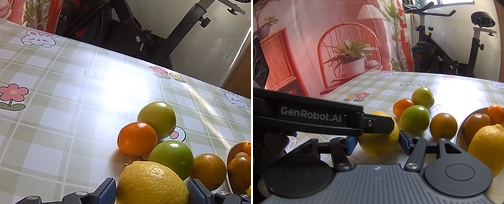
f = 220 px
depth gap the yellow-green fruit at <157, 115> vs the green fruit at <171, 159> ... 5.1 centimeters
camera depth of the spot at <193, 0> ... 117.1 centimeters
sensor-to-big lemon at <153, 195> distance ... 12.5 centimeters
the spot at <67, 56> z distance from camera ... 38.0 centimeters
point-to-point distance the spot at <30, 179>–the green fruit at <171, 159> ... 13.1 centimeters
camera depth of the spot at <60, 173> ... 19.3 centimeters
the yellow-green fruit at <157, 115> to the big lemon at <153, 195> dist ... 13.4 centimeters
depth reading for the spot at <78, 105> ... 28.3 centimeters
